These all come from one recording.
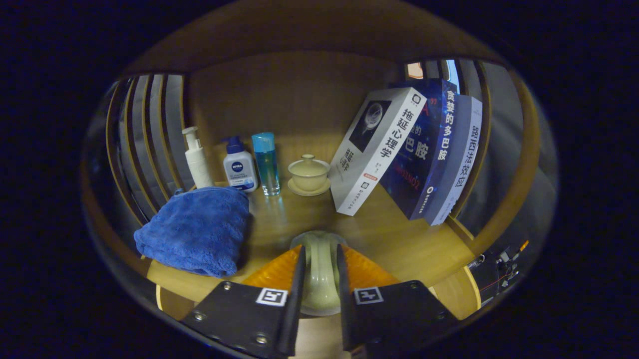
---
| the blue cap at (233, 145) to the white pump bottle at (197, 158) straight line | 8.8 cm |
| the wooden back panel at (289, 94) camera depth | 29.5 cm |
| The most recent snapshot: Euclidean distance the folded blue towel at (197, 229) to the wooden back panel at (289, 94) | 33.1 cm |
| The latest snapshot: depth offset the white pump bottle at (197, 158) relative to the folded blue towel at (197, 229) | 10.4 cm |
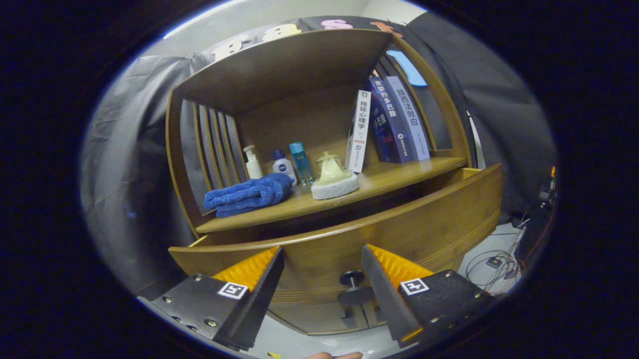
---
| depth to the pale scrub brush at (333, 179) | 23.3 cm |
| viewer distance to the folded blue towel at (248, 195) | 27.1 cm |
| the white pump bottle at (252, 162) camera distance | 48.7 cm |
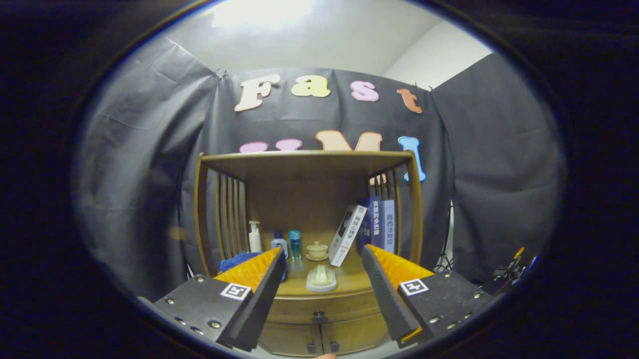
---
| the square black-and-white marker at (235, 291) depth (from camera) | 5.8 cm |
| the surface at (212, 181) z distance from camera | 68.8 cm |
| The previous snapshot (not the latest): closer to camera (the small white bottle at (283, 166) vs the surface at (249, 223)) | the surface at (249, 223) |
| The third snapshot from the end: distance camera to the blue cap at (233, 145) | 27.7 cm |
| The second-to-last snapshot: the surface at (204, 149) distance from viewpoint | 36.0 cm |
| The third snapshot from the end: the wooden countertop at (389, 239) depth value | 21.6 cm |
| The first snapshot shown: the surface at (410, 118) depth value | 18.7 cm |
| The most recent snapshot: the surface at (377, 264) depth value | 10.3 cm |
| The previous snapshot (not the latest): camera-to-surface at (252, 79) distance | 32.5 cm |
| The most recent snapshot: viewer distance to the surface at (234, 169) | 43.9 cm |
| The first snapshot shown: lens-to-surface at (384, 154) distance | 21.4 cm |
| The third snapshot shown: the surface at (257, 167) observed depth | 44.1 cm |
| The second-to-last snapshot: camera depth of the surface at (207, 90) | 27.9 cm |
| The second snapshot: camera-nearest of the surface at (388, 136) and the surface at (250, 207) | the surface at (250, 207) |
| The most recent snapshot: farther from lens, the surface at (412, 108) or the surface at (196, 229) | the surface at (412, 108) |
